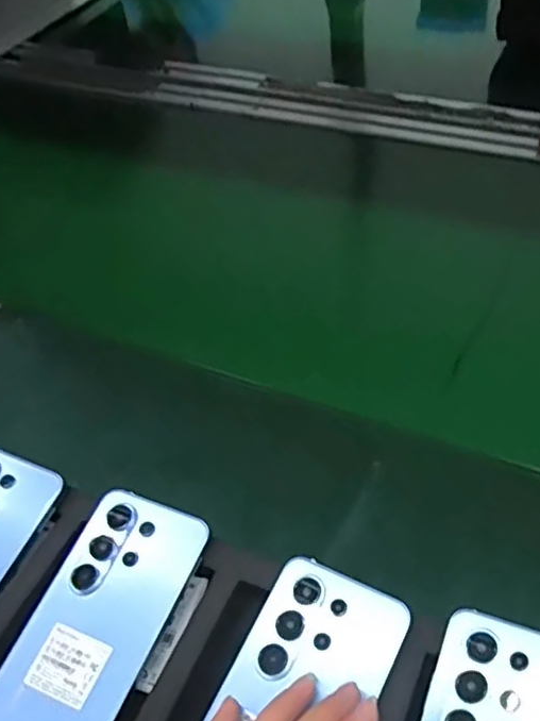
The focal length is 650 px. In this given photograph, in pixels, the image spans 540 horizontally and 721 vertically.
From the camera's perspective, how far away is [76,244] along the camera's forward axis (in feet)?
4.50

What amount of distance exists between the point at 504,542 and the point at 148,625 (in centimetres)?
22.6

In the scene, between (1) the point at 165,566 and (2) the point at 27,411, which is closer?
(1) the point at 165,566

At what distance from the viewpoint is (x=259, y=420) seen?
49.4cm

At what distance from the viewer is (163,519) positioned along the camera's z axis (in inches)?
15.94

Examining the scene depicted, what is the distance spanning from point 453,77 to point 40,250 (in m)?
0.86

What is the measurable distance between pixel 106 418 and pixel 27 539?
125mm

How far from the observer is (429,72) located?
1283 millimetres

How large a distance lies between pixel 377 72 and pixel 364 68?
2.8 cm

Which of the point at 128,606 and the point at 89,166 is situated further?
the point at 89,166

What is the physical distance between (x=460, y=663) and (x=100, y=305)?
1.34 metres

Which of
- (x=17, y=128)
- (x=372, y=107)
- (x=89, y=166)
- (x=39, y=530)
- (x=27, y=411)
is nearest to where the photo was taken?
(x=39, y=530)

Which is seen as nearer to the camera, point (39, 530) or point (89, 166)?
point (39, 530)

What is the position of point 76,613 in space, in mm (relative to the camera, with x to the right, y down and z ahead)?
(-114, 149, 380)

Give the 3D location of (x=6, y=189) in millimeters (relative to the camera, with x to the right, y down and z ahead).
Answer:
(-452, -289, 1215)

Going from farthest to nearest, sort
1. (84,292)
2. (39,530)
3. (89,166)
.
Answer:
(84,292)
(89,166)
(39,530)

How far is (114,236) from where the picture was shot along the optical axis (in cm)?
140.1

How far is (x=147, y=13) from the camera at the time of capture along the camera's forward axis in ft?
4.76

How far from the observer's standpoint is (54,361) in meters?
0.57

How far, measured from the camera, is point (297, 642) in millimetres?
340

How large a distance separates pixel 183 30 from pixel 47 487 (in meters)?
1.46

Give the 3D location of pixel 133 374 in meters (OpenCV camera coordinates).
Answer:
(-0.109, 0.014, 0.540)

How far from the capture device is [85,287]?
4.826 ft
